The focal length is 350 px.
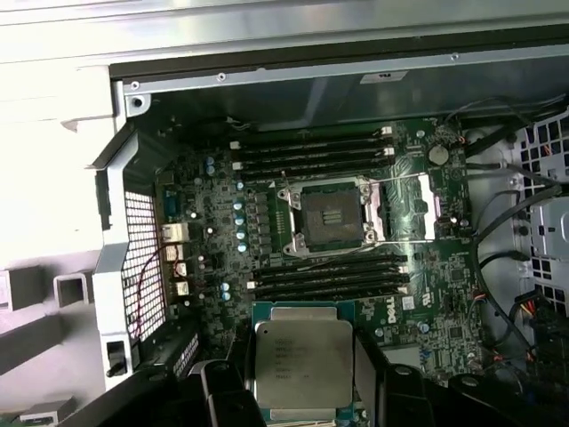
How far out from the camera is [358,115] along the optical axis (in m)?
0.333

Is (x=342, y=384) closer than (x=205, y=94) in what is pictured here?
Yes

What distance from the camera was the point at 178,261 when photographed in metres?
0.329

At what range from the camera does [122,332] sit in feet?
0.655

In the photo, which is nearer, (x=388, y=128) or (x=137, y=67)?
(x=137, y=67)

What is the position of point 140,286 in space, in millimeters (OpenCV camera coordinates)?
(-106, 50, 263)

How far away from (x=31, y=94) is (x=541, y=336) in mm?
544

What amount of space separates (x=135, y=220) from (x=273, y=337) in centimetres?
16.9

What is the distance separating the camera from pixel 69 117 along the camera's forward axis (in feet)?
0.656

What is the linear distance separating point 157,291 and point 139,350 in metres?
0.084

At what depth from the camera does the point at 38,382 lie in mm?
356

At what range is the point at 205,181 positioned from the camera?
1.149 feet

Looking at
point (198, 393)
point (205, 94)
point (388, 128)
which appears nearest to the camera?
point (198, 393)

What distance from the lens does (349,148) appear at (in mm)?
351

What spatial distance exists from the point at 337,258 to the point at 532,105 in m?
0.245

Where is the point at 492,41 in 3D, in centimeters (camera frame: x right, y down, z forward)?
(12.3, -10.5, 20.5)

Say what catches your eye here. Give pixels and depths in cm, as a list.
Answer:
- cover [404, 209]: 35.5 cm
- cpu [302, 360]: 14.9 cm
- green circuit board [200, 240]: 34.9 cm

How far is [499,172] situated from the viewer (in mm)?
374
